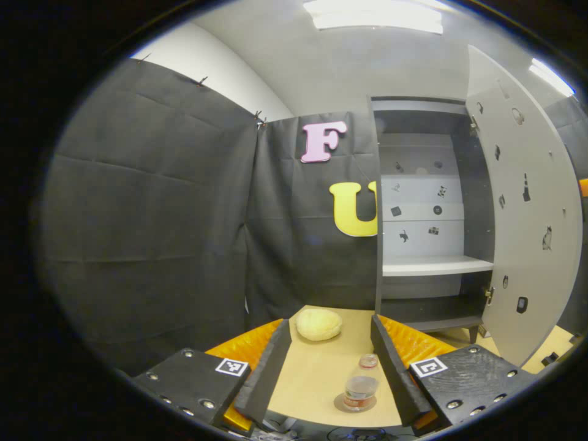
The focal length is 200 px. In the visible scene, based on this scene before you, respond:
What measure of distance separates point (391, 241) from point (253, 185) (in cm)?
92.8

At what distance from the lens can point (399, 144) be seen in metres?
0.83

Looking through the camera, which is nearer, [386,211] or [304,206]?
[386,211]

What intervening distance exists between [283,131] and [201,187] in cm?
79.1

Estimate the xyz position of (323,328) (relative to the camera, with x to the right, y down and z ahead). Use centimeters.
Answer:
(9.6, 47.5, 64.6)

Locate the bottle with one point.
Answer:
(360, 389)

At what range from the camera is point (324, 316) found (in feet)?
2.25

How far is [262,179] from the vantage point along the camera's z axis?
4.149ft

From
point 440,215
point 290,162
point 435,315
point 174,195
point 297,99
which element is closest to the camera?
point 435,315

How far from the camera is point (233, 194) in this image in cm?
118.0

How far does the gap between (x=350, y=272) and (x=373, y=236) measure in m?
0.26

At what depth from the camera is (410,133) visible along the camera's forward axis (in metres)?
0.80

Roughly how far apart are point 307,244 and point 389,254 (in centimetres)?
47.2

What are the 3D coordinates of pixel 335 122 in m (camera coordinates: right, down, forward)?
(0.278, -0.825, 1.262)

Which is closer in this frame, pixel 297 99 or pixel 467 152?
pixel 467 152

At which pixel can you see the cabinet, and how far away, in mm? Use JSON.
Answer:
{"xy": [430, 214], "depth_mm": 728}

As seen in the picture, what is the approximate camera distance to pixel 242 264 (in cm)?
115.3

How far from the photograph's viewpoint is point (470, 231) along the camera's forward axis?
1.859 feet

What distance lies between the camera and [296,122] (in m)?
1.37
